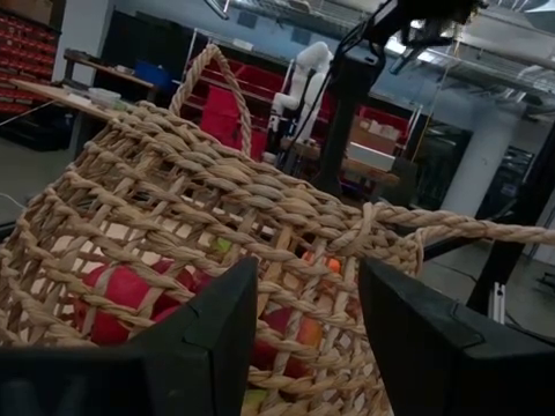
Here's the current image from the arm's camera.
Operator: Straight-line distance, the spot at pixel (509, 154) to the spot at pixel (501, 171), in m?
Robot: Close to 0.22 meters.
Operator: How far away from the viewer does the spot at pixel (509, 154) sit, in m?
Robot: Depth: 4.39 meters.
Operator: how far away is the spot at pixel (507, 178) from the camera in this shot
In m, please.
Robot: Looks like 4.39 meters.
Operator: Give an estimate of the distance between the spot at pixel (493, 164) and the spot at pixel (512, 339). In m, please.
Robot: Just about 5.04 meters.
Operator: Quick one: how much further out is the spot at pixel (493, 164) than the spot at pixel (512, 339), in m?
Robot: Looks like 4.34 meters.
